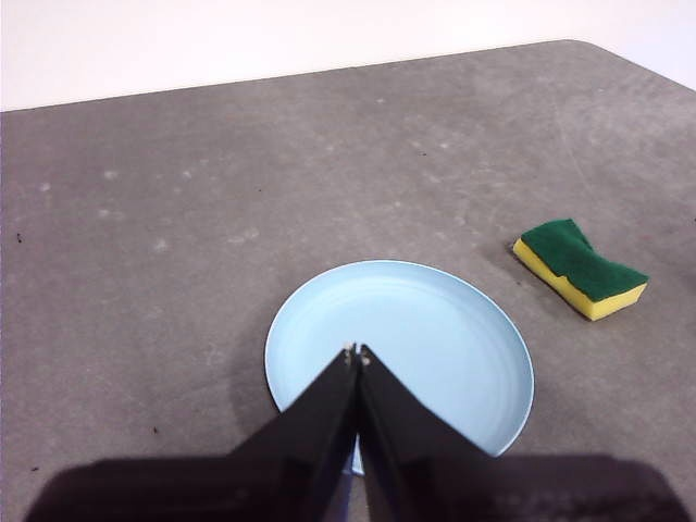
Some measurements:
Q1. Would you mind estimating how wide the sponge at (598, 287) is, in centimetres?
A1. I'd say 5.1 cm.

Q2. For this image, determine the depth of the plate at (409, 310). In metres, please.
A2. It's roughly 0.436 m from the lens.

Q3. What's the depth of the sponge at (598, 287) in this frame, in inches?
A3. I'd estimate 17.4 in.

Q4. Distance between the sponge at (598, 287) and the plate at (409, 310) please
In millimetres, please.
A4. Around 170 mm, point to point.

